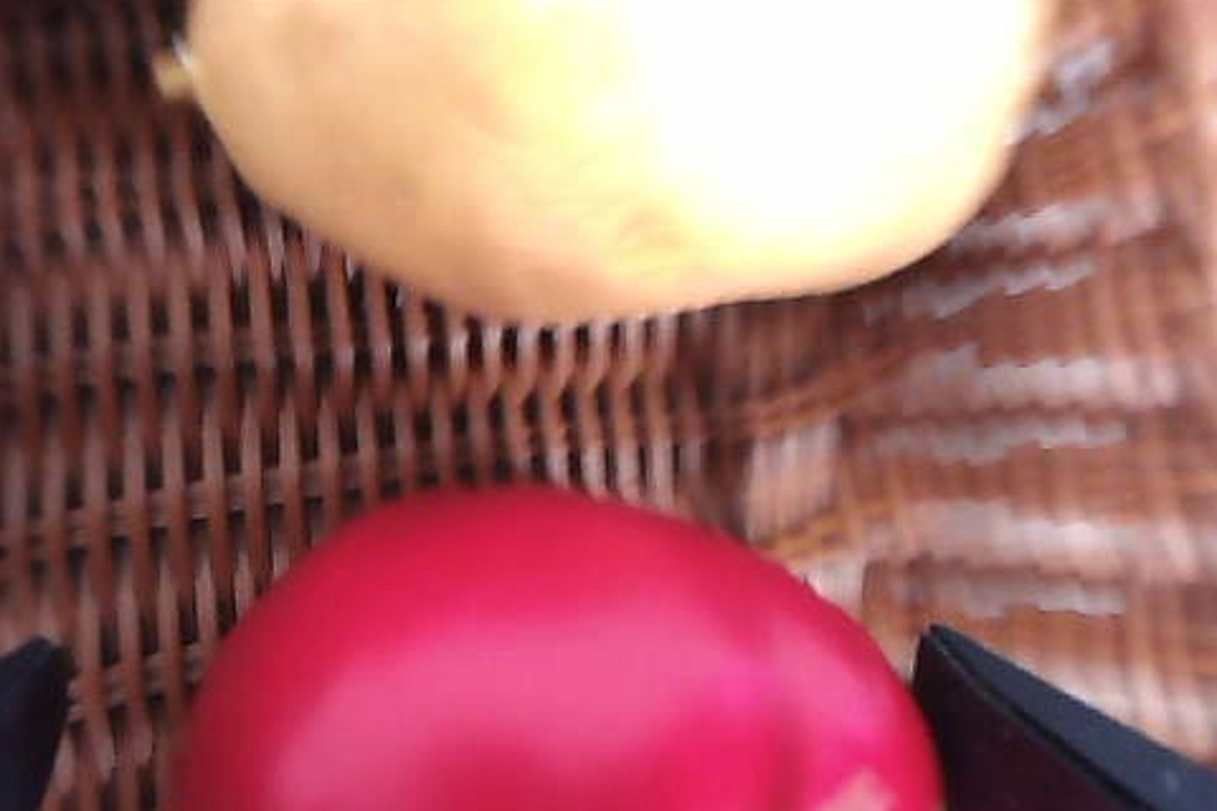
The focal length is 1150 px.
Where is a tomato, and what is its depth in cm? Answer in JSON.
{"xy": [553, 753], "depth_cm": 9.4}
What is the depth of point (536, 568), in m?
0.11
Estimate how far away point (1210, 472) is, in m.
0.14
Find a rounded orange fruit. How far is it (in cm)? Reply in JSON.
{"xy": [617, 34], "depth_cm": 10.9}
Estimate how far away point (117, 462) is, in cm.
16.8
